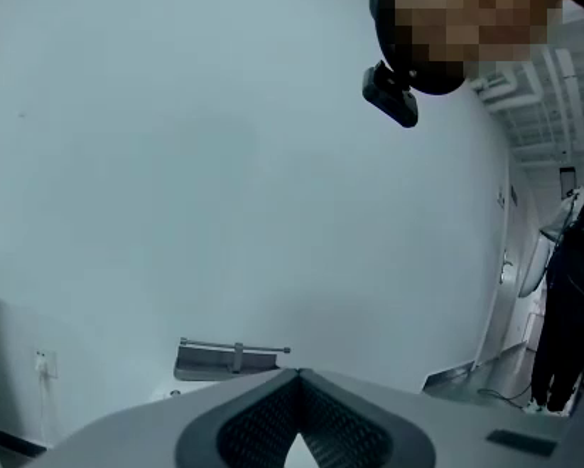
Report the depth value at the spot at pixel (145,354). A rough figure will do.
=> 42 cm
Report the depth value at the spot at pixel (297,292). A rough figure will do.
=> 60 cm
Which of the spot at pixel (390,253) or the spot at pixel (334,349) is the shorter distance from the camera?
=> the spot at pixel (334,349)
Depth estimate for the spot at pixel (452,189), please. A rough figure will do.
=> 100 cm
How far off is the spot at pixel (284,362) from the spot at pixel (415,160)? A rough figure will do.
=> 95 cm
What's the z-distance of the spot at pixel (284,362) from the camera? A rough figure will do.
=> 58 cm
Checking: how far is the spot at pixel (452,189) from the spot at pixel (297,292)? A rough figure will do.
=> 102 cm
